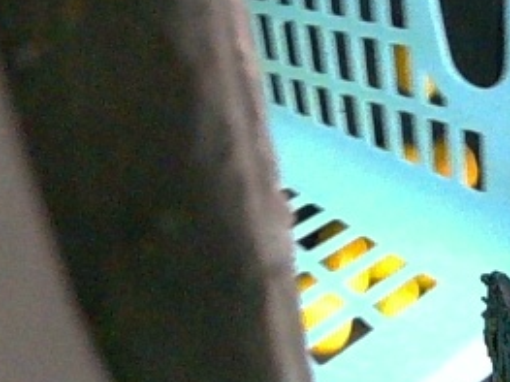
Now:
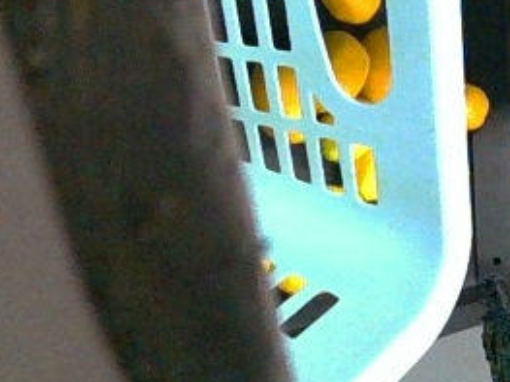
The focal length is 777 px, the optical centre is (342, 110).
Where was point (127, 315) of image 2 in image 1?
on the gripper
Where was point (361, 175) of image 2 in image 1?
moved
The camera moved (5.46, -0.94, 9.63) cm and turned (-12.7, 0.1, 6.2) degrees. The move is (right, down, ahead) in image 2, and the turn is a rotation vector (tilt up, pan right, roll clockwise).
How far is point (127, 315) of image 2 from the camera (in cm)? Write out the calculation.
Match in image 1: it moves with the camera, so can't triangulate
Depth by eye ≈ 8.0 cm
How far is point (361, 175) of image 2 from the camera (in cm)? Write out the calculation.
Match in image 1: it moved, so can't triangulate
Depth by eye ≈ 27.3 cm
